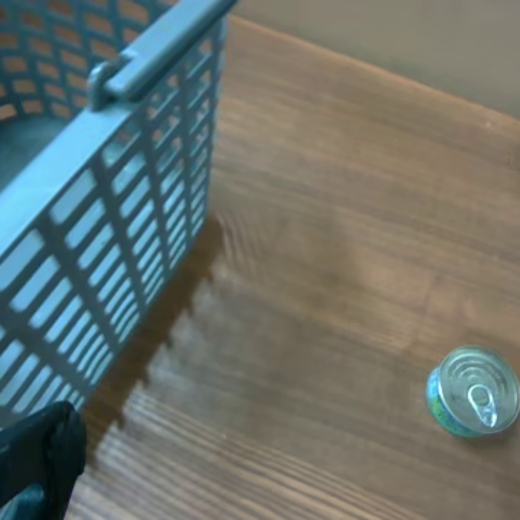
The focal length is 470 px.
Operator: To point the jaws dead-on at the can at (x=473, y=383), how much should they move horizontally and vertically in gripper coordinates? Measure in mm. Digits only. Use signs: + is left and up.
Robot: -135, -202
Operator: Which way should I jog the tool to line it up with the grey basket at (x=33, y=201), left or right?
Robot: left
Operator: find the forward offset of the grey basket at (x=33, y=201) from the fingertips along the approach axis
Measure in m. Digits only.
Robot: 0.081
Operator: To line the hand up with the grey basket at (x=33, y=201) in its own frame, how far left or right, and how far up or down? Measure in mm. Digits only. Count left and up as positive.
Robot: 97, 20
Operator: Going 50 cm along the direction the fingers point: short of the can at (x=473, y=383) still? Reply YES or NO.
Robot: NO
